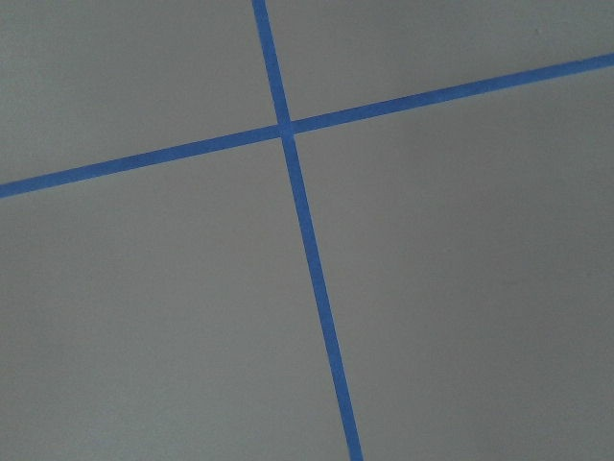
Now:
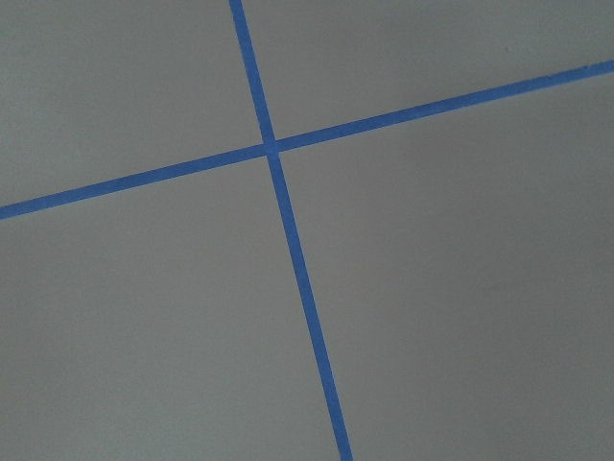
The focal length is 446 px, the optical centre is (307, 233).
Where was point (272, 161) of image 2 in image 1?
[287, 144]
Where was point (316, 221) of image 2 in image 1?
[331, 208]
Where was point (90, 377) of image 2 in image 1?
[90, 366]
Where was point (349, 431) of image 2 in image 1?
[360, 430]
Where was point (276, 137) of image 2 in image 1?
[292, 118]
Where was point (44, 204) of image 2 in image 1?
[46, 182]
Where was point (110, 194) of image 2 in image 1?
[115, 174]
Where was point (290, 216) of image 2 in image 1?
[304, 202]
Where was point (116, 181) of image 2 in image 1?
[122, 161]
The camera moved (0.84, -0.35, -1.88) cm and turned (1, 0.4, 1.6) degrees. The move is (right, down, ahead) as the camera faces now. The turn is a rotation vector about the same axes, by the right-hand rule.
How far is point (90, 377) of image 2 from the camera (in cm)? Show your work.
Same point in image 1: (90, 366)
Lens distortion: small
Without the rotation = (90, 366) rotated by (-1, -0.4, -1.6) degrees = (89, 381)
Disparity in y = 381 - 377 = 4 px, too small to triangulate
Depth ≈ 34.8 cm
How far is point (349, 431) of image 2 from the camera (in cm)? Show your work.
Same point in image 1: (360, 430)
Lens distortion: small
Without the rotation = (360, 430) rotated by (-1, -0.4, -1.6) degrees = (363, 438)
Disparity in x = 363 - 349 = 14 px
Pixels from centre = 363 - 307 = 56 px
Depth = (focal length × move right - pixels from centre × move ahead) / disparity = (446 × 0.84 - 56 × (-1.88)) / 14 = (374.64 - (-105.28)) / 14 = 479.92 / 14 = 34.3 cm
